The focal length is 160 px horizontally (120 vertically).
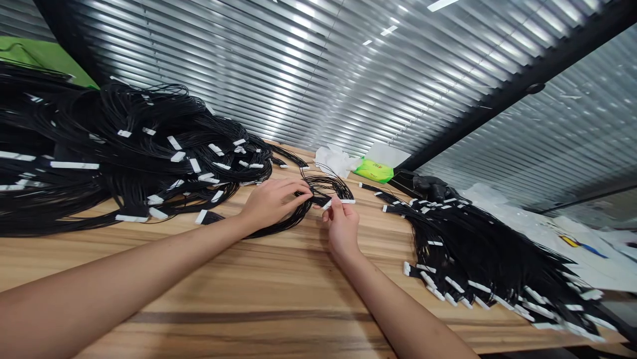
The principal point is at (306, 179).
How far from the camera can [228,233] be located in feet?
0.703

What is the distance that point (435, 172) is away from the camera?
0.757 m

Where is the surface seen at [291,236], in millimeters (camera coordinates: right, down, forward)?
(-27, 139, 287)

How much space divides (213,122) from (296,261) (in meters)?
0.369

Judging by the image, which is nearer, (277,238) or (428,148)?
(277,238)

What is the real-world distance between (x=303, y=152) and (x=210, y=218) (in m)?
0.393

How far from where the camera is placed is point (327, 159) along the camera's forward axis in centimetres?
51.8

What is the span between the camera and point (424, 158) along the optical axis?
63.0cm

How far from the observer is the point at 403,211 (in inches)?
17.57

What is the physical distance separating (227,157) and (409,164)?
0.699 metres

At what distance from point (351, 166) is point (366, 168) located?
0.050 meters

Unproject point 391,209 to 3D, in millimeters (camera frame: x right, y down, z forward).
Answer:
(246, 118, 450)

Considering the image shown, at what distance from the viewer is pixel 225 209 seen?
0.940 ft

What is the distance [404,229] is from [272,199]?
1.248 feet

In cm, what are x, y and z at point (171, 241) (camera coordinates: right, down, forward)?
(-15.8, 9.9, 18.4)

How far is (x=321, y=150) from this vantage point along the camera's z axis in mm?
544

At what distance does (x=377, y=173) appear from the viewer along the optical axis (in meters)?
0.560

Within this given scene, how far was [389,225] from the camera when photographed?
0.413 m

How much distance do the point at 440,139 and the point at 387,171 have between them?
0.879 feet
